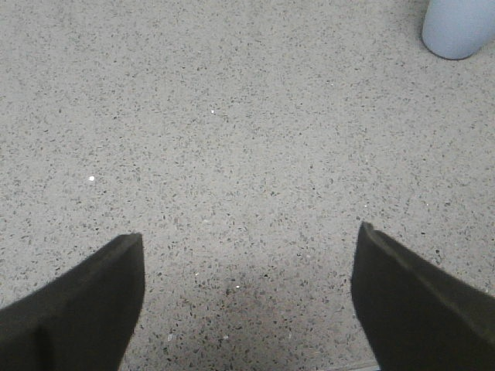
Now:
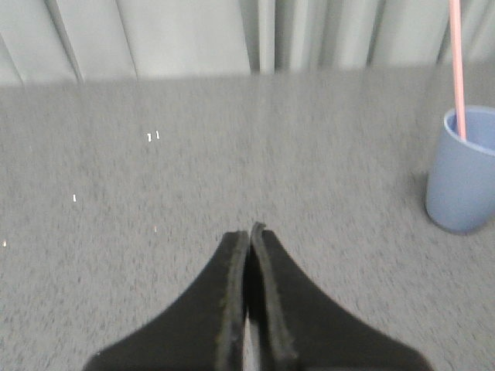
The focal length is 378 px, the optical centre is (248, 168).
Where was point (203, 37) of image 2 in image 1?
out of view
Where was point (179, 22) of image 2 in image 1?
out of view
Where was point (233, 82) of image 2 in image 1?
out of view
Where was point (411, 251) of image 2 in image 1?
[398, 78]
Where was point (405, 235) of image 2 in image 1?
[395, 62]
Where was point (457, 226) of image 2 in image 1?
[450, 50]
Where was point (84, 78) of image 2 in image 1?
out of view
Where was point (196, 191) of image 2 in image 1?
[177, 17]
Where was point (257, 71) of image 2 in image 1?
out of view
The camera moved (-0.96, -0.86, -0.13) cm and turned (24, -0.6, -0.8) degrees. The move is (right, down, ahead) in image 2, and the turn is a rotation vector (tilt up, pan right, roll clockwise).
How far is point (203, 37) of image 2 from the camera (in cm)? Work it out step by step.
Same point in image 1: out of view, so can't triangulate
Depth by eye ≈ 60.8 cm
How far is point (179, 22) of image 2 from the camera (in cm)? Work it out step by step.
Same point in image 1: out of view, so can't triangulate
Depth by eye ≈ 59.0 cm
